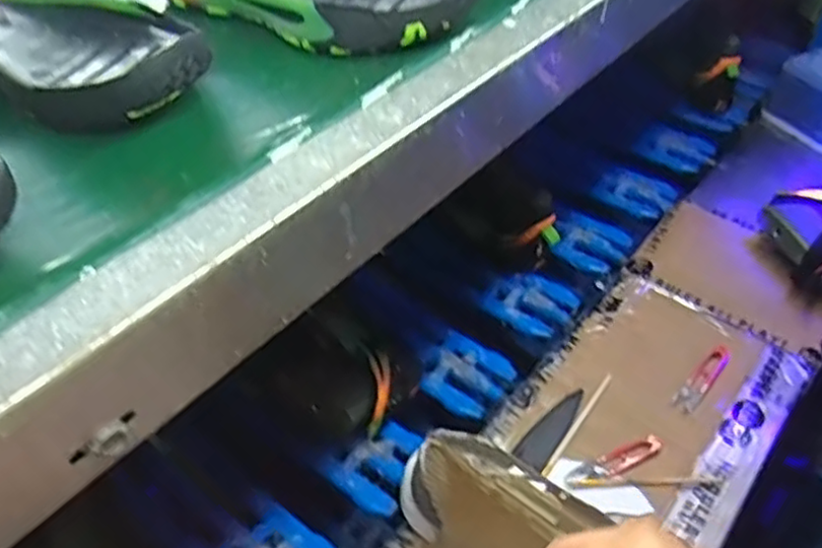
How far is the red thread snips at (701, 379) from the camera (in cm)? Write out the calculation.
Opposite edges: (726, 346), (679, 409)
True span across the view ≈ 8.3 cm
Span in pixels = sqrt((726 - 679)^2 + (409 - 346)^2) = 79 px
Focal length ≈ 700 px
Distance = focal length * true span / span in pixels = 700 * 8.3 / 79 = 73.5 cm
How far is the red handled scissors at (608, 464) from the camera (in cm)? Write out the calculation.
Opposite edges: (567, 483), (661, 442)
True span across the view ≈ 9.8 cm
Span in pixels = sqrt((661 - 567)^2 + (483 - 442)^2) = 103 px
Distance = focal length * true span / span in pixels = 700 * 9.8 / 103 = 66.6 cm
